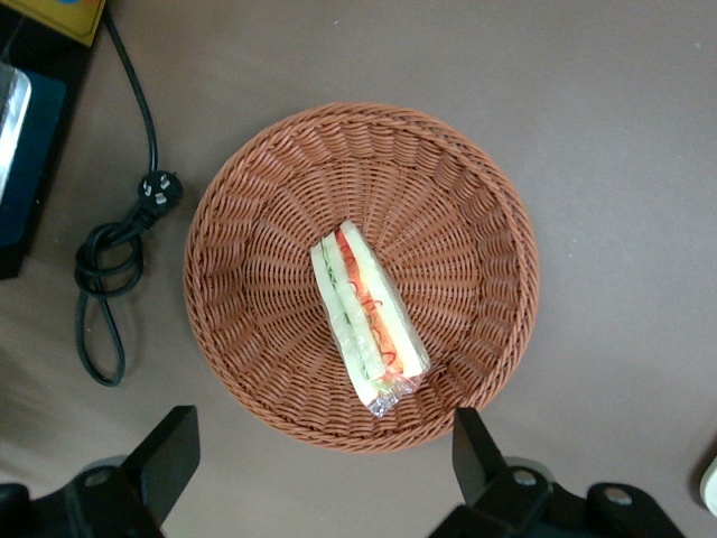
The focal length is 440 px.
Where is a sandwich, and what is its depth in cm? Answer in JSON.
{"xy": [364, 315], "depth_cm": 31.8}
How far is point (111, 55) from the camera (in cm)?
38.7
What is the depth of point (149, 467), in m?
0.113
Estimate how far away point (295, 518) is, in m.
0.462
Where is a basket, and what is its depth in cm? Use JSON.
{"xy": [259, 281], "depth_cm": 40.4}
